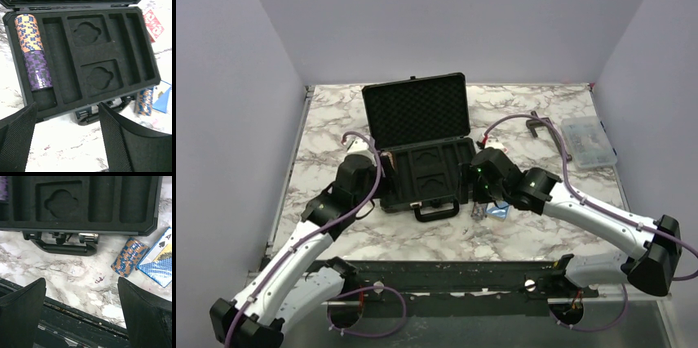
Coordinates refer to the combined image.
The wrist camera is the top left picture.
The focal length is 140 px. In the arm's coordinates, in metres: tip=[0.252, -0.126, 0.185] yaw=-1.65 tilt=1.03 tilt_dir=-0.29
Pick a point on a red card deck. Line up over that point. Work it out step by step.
Red card deck: pixel (153, 23)
Spot straight below the gripper: (48, 105)
Error right in the picture ≈ 0.312 m
Error up in the picture ≈ 0.245 m
Picture right, in the arm's axes = (cos(yaw), sin(yaw)) = (cos(-1.65), sin(-1.65)) = (-0.079, -0.997)
Picture up, in the arm's axes = (-sin(yaw), cos(yaw)) = (0.997, -0.079)
Move = error right · picture right + error up · picture up = 0.312 · (-0.079, -0.997) + 0.245 · (0.997, -0.079) = (0.220, -0.330) m
New position = tip + move = (0.252, -0.126) + (0.220, -0.330) = (0.472, -0.456) m
Distance to move = √(0.220² + (-0.330)²) = 0.397 m
Already lined up (within 0.02 m)? 0.397 ≥ 0.02, so no
